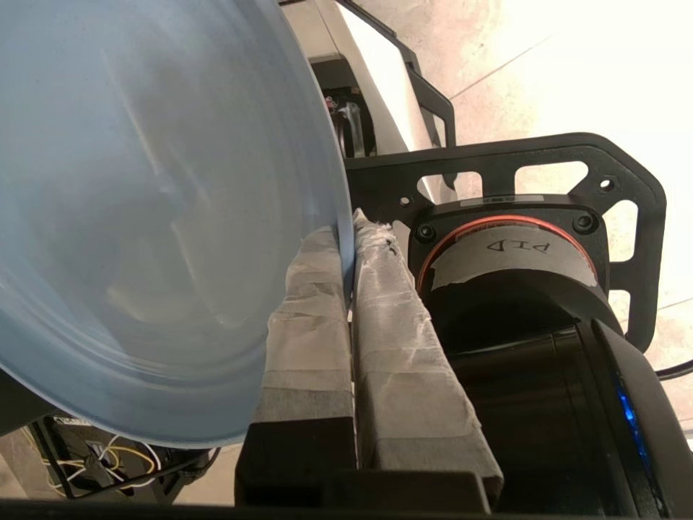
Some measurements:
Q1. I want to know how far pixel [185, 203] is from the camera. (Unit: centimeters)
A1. 17.4 centimeters.

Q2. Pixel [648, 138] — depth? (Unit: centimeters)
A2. Maybe 97.8 centimeters.

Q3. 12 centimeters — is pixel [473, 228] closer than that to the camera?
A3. No

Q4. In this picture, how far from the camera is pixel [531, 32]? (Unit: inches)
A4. Close to 36.9 inches.

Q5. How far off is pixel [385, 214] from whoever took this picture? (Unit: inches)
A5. It's 10.9 inches away.

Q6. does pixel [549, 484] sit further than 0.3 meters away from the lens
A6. No

